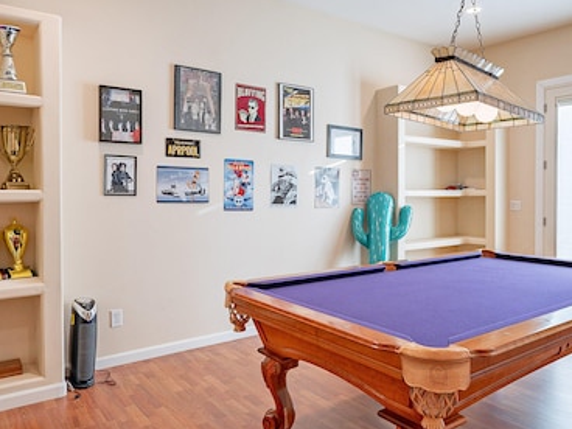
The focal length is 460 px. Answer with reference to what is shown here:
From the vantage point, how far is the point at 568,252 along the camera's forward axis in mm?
4903

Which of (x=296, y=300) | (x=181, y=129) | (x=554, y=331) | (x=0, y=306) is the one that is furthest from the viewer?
(x=181, y=129)

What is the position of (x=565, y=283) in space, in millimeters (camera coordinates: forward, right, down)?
(2490, 1496, 369)

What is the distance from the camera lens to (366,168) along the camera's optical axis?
4.94m

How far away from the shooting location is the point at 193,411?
107 inches

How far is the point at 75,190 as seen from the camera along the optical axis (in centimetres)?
321

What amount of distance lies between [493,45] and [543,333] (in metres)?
4.87

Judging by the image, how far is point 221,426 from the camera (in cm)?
253

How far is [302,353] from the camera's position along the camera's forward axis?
201cm

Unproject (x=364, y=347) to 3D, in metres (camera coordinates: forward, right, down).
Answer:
(1.55, 0.26, 0.44)

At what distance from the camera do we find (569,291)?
2291 millimetres

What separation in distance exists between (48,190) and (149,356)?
149 centimetres

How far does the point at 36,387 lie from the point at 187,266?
1325 mm

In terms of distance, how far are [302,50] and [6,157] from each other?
267 centimetres

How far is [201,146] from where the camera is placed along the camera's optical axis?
12.3 ft

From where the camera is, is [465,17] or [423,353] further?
[465,17]

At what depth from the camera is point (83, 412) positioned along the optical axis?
2.70 m

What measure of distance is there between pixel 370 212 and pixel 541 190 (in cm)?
200

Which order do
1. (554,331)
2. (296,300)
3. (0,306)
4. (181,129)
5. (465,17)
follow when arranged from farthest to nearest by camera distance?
(465,17)
(181,129)
(0,306)
(296,300)
(554,331)

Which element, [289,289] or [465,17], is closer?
[289,289]

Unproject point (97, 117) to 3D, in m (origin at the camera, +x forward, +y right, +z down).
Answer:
(3.28, -1.35, -0.70)

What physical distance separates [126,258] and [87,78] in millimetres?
1321
